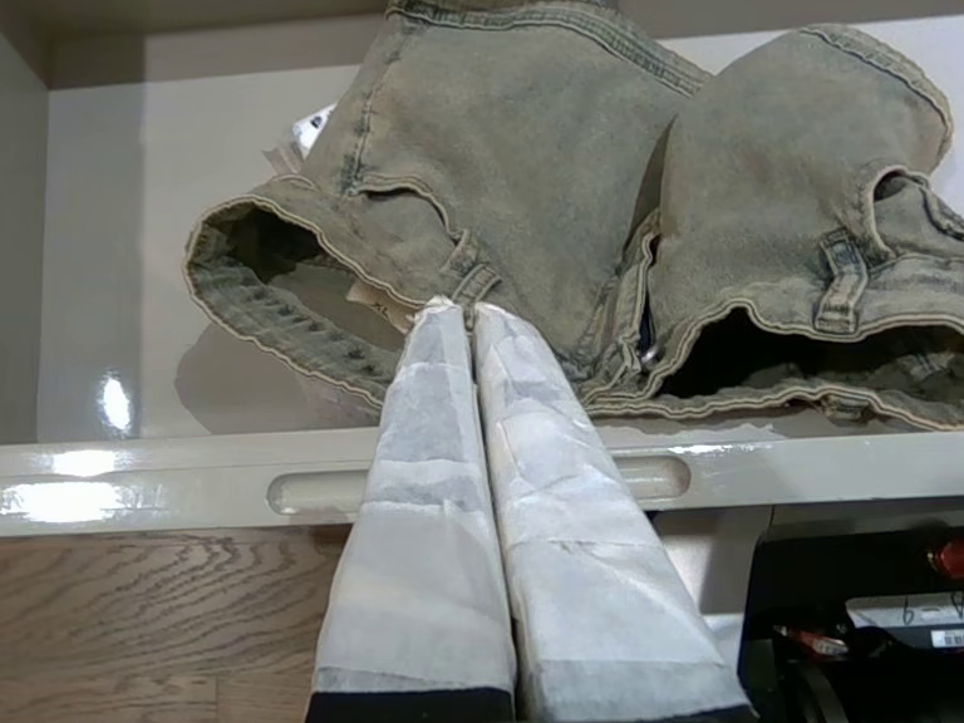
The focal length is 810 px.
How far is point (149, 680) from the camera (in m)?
0.754
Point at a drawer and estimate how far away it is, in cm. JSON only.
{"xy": [88, 54], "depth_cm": 47.4}
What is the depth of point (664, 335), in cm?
31.6
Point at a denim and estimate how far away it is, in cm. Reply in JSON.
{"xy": [697, 217], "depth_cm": 34.3}
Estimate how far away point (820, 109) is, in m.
0.327
